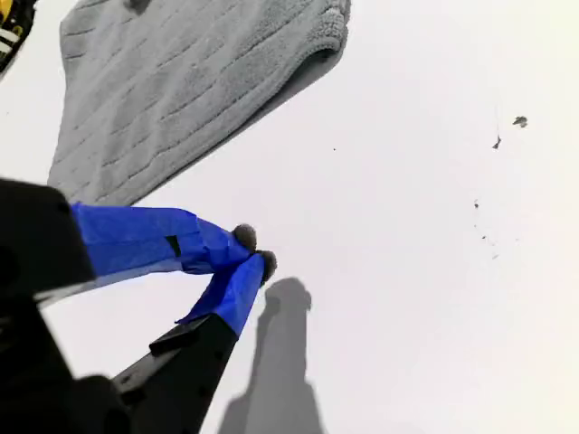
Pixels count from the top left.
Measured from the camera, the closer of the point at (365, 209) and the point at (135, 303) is the point at (365, 209).
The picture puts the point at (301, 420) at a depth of 0.134m.
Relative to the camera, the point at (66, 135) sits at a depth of 0.346m.
